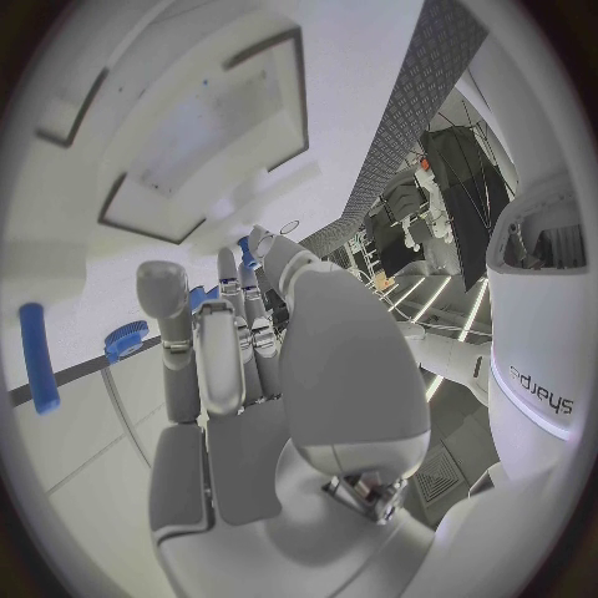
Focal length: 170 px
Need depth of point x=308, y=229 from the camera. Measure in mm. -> 234 mm
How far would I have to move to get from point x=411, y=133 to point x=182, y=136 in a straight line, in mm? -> 191 mm
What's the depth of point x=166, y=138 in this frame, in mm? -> 32 mm
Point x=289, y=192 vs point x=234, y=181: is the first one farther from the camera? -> Yes
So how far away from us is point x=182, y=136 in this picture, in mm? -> 34 mm
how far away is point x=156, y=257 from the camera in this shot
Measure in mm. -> 80 mm
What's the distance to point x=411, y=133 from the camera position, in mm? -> 110 mm
